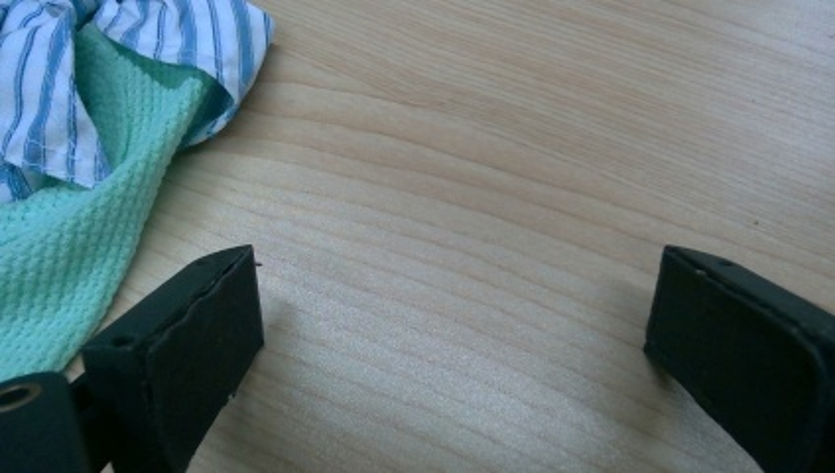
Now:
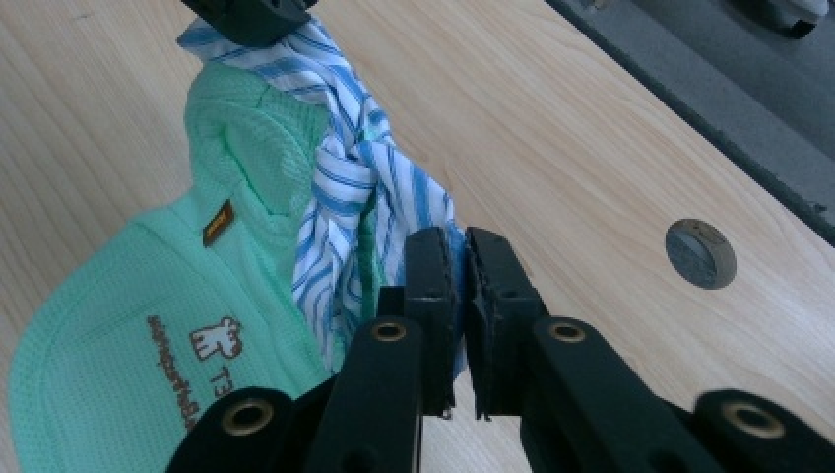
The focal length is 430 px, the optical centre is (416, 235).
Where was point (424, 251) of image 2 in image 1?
on the gripper
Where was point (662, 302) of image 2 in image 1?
out of view
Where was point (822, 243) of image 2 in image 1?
out of view
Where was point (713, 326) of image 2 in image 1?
out of view
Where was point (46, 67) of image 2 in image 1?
out of view
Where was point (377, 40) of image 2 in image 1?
out of view
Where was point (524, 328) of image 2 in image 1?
on the gripper
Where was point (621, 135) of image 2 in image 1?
out of view
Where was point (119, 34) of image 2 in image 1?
out of view
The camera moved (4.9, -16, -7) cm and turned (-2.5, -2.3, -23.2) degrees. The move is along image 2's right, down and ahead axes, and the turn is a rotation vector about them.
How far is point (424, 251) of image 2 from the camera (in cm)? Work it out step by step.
Same point in image 1: it moves with the camera, so can't triangulate
Depth ≈ 8.5 cm
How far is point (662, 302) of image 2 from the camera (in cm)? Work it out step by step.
Same point in image 1: out of view, so can't triangulate
Depth ≈ 25.6 cm
